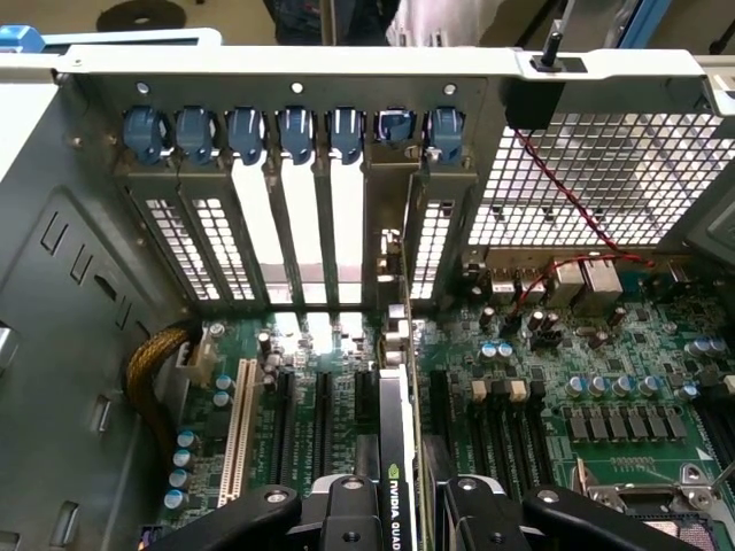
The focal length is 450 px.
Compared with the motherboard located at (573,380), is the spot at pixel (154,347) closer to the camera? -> Yep.
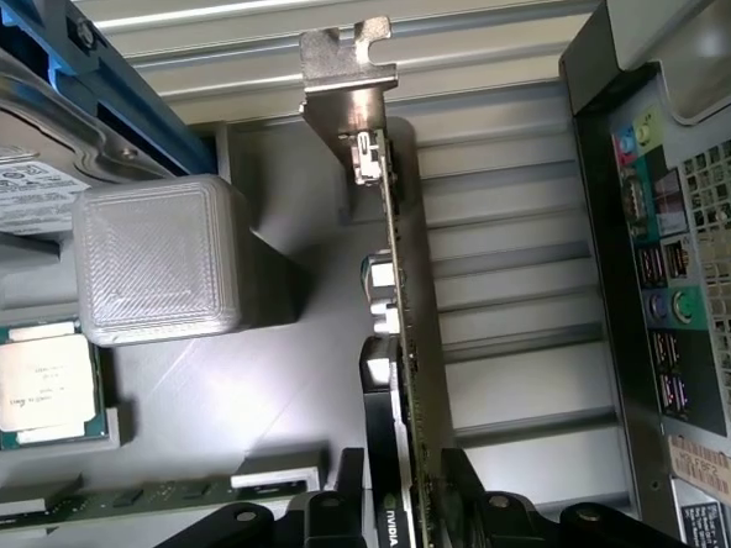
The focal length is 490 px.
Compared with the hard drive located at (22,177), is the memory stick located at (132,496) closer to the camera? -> Nope.
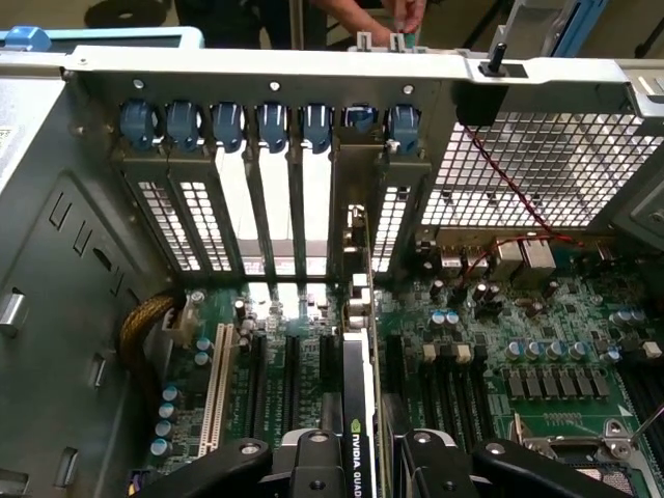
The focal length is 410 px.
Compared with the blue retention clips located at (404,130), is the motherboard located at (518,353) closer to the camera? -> Nope.
